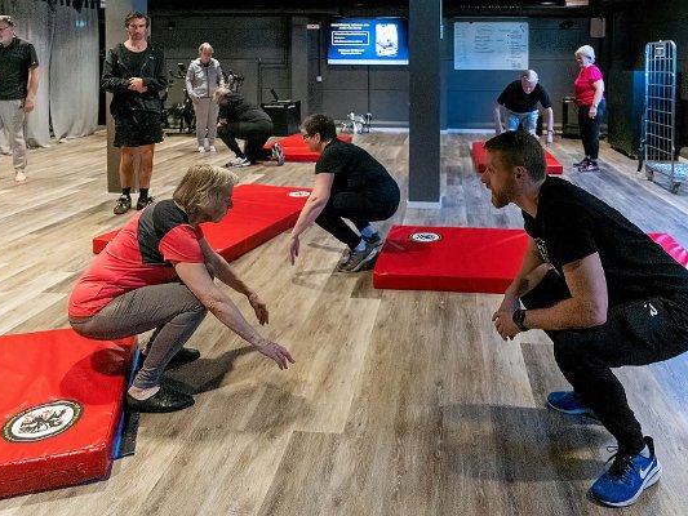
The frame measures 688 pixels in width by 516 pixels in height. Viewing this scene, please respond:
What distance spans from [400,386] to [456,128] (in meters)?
11.3

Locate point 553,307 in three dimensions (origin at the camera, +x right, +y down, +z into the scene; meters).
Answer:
(0.57, 0.14, 2.25)

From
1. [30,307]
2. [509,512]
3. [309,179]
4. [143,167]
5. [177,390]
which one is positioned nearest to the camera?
[509,512]

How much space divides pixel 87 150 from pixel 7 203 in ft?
13.6

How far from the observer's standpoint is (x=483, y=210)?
662 cm

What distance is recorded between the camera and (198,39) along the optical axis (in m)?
14.3

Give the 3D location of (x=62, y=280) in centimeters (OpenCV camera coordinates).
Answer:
(-153, 12, 453)

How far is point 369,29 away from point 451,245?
31.4 feet

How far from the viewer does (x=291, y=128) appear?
42.3 ft

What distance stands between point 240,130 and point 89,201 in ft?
8.20

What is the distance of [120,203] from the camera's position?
6.42m

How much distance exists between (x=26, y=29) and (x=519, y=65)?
298 inches

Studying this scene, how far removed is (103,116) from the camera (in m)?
14.0

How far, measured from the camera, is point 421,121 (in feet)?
21.7

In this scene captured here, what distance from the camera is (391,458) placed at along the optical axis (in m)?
2.55

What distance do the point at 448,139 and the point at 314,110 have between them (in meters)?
2.73

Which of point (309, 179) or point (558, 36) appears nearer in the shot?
point (309, 179)

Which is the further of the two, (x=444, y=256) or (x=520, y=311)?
(x=444, y=256)

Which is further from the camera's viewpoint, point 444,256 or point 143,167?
point 143,167

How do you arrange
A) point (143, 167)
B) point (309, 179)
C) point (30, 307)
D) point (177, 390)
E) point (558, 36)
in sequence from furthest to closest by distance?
point (558, 36), point (309, 179), point (143, 167), point (30, 307), point (177, 390)

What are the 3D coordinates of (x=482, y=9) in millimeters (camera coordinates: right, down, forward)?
(2081, -3743, 12487)

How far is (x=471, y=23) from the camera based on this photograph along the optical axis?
44.8 feet

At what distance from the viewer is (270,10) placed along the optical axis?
12707 mm
